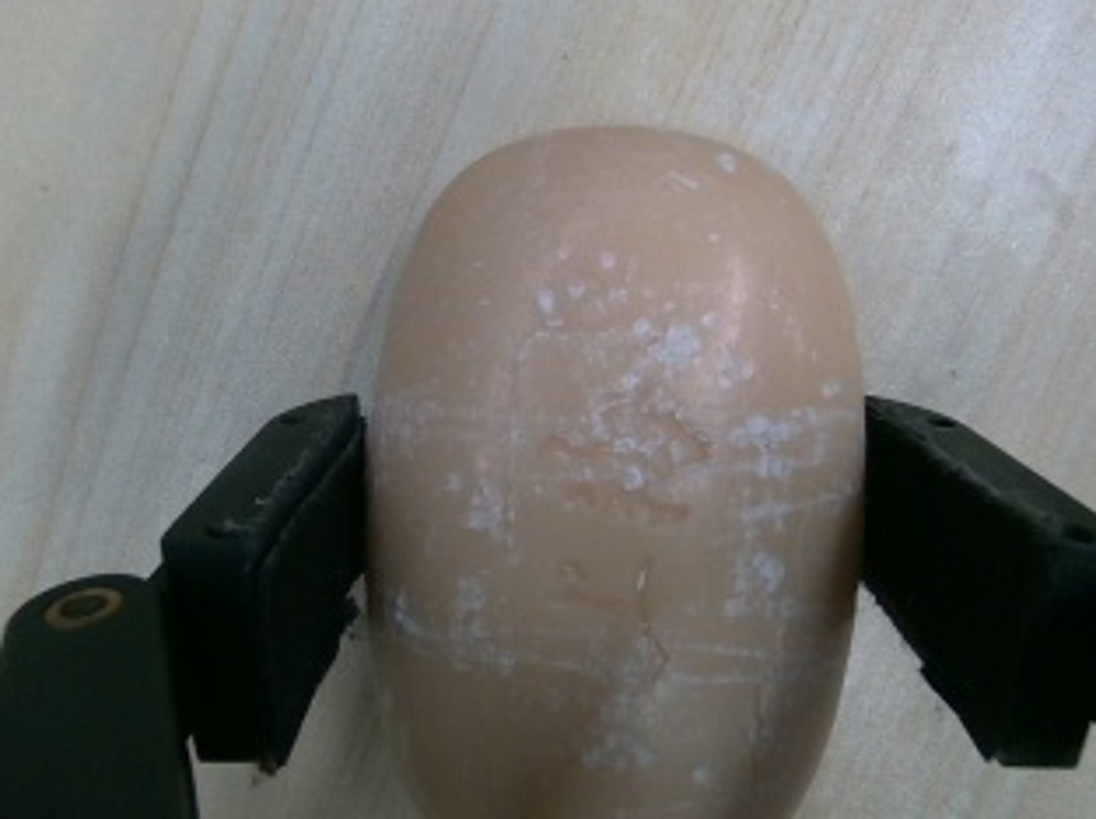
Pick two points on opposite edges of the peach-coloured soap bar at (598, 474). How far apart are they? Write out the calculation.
True size ≈ 5.0 cm
Edges: (372, 474), (859, 474)
Size in pixels = 859 − 372 = 487 px
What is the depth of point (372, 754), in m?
0.111
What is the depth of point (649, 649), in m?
0.070
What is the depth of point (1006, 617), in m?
0.069
